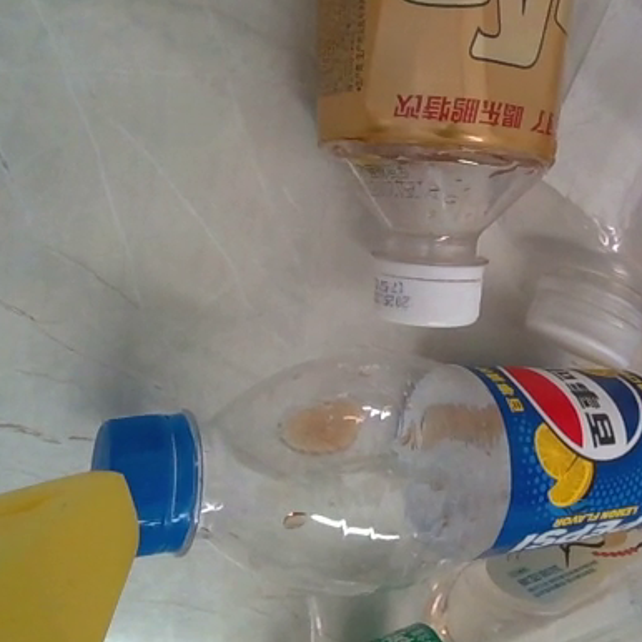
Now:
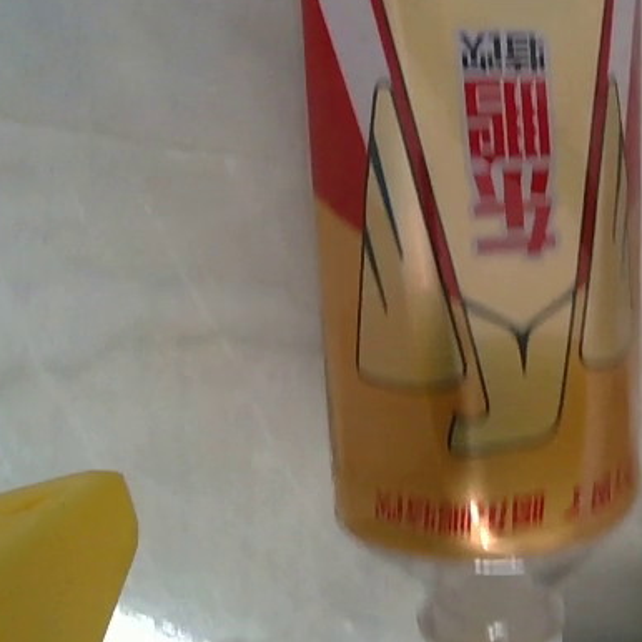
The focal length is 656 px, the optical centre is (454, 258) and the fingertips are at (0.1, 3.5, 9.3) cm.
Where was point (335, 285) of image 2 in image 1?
out of view
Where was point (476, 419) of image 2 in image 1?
[491, 36]
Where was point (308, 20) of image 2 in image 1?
out of view
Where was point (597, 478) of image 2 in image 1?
[551, 112]
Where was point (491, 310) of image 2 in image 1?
out of view
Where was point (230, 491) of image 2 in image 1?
[198, 153]
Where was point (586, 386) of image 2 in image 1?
[554, 41]
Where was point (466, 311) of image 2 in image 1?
out of view
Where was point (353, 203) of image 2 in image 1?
out of view
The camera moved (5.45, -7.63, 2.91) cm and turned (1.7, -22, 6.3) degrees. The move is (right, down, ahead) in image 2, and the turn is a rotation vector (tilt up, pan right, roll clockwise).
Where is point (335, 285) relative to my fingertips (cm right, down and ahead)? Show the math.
In image 1: out of view, so can't triangulate
Estimated depth ≈ 11.5 cm
Right of the camera = (x - centre x) · depth / focal length = (335 - 454) · 11.5 / 656 = -2.1 cm
Down from the camera = (y - centre y) · depth / focal length = (285 - 258) · 11.5 / 656 = 0.5 cm
Offset = (right, down, depth) - fingertips = (-2.1, 0.5, 11.5) - (0.1, 3.5, 9.3) = (-2.2, -3.0, 2.2) cm
Between the fingers? no
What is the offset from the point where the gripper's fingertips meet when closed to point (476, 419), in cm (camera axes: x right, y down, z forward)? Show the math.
In image 1: (491, 36)
Lens distortion: small
Corrected for the turn = (491, 36) rotated by (-1.7, 22, -6.3) degrees = (733, 20)
Disparity in y = 20 - 419 = -399 px
Pixels from centre = 20 - 258 = -238 px
Depth = (focal length · move down - pixels from centre · move ahead) / disparity = (656 · (-7.63) - (-238) · 2.91) / (-399) = (-5005.28 - (-692.58)) / (-399) = -4312.7 / (-399) = 10.8 cm
Right of the camera = (x - centre x) · depth / focal length = (476 - 454) · 10.8 / 656 = 0.4 cm
Down from the camera = (y - centre y) · depth / focal length = (419 - 258) · 10.8 / 656 = 2.7 cm
Offset = (right, down, depth) - fingertips = (0.4, 2.7, 10.8) - (0.1, 3.5, 9.3) = (0.3, -0.8, 1.5) cm
Between the fingers? no
